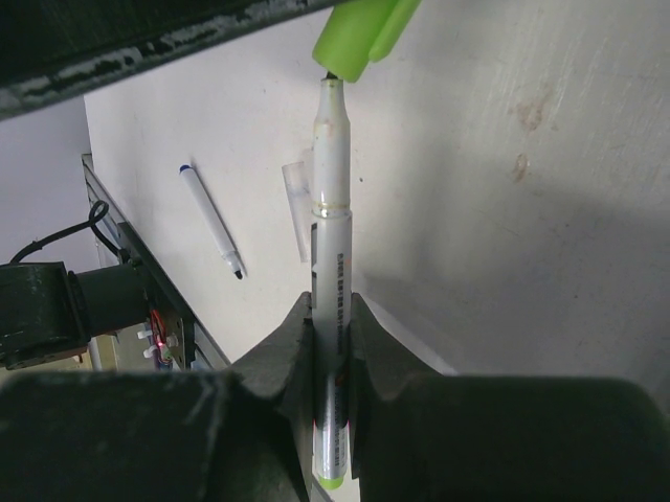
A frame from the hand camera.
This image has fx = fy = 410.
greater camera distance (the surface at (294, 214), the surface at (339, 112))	surface at (294, 214)
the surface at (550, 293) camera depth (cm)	10
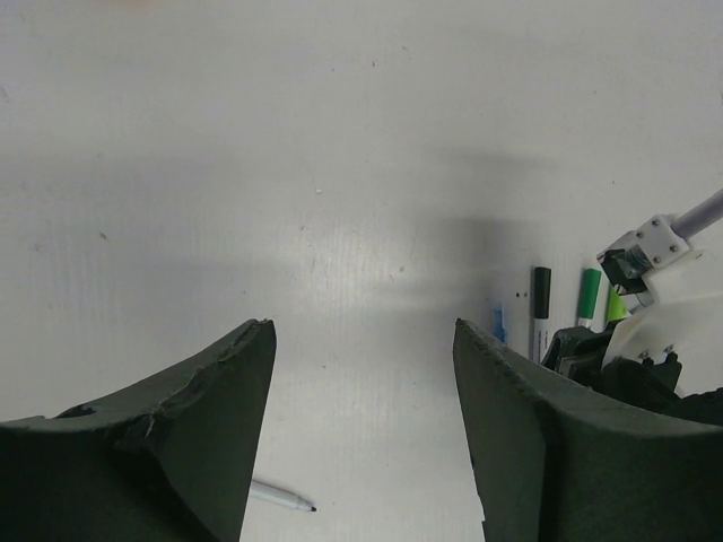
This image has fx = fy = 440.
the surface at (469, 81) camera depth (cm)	33
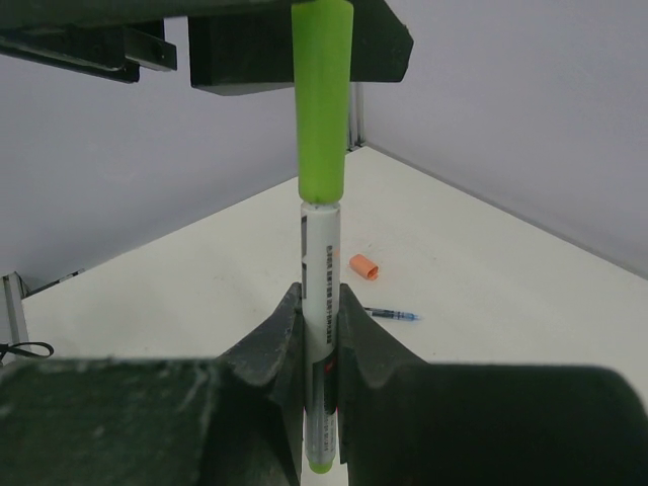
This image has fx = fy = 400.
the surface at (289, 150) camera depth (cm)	85
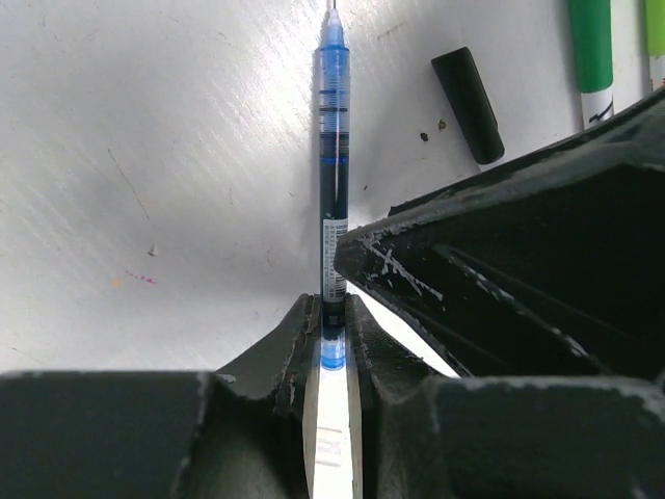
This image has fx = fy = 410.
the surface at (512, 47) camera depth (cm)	14
